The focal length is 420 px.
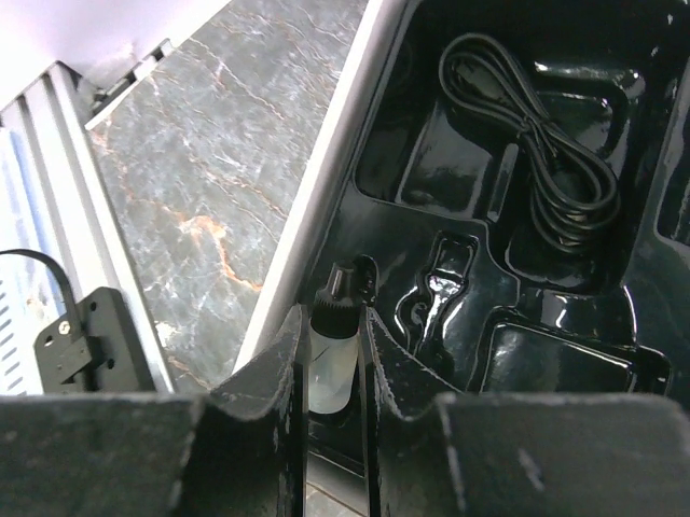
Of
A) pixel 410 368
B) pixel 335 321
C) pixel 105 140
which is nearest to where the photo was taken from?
pixel 410 368

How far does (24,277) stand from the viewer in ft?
0.988

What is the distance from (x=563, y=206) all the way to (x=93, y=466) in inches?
6.44

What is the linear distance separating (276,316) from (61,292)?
176 millimetres

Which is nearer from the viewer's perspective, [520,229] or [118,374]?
[520,229]

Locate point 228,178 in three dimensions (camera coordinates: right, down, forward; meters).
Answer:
(-0.071, -0.050, 0.260)

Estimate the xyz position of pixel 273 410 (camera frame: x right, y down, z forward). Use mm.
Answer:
(-12, 26, 71)

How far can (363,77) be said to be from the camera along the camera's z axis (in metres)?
0.173

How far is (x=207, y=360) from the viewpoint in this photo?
0.236 meters

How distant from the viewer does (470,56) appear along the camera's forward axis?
0.185 m

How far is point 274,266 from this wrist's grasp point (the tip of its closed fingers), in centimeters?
3.4

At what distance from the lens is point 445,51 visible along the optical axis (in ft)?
0.618

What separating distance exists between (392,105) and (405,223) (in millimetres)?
55

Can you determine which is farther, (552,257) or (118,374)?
(118,374)

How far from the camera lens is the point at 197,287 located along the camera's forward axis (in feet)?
0.819

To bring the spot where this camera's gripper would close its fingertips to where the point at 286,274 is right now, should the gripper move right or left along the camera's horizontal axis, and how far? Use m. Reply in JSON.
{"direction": "left", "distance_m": 0.020}

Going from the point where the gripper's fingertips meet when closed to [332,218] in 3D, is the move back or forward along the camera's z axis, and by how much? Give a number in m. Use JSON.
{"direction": "forward", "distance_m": 0.019}

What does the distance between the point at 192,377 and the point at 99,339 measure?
0.066 m

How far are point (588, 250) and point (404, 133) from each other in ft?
0.294

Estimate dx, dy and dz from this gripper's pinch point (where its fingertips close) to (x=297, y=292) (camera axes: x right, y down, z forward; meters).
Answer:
(-0.016, -0.008, 0.017)

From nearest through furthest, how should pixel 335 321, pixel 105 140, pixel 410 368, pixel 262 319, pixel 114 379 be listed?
pixel 410 368 < pixel 335 321 < pixel 262 319 < pixel 114 379 < pixel 105 140

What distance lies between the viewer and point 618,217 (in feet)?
0.500

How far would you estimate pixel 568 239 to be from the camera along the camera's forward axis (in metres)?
0.159

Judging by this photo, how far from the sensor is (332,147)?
6.61 inches

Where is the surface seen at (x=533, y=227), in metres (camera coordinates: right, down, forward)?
(0.077, -0.013, 0.170)

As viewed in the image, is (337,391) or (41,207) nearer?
(337,391)

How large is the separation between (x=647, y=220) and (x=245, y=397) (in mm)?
135
